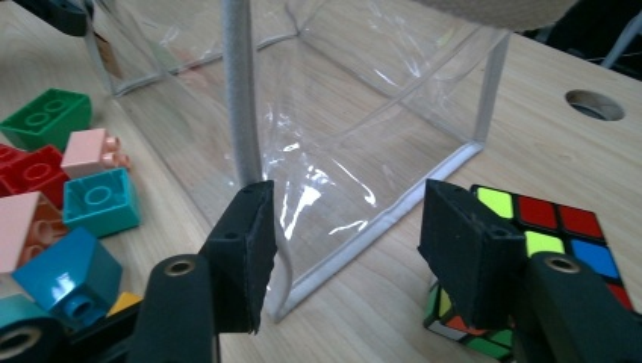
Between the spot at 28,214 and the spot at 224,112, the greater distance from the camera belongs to the spot at 224,112.
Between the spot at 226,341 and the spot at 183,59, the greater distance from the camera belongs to the spot at 183,59.
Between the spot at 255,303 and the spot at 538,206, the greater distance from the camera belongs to the spot at 538,206.
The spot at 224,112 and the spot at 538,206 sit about 22.7 cm from each other.
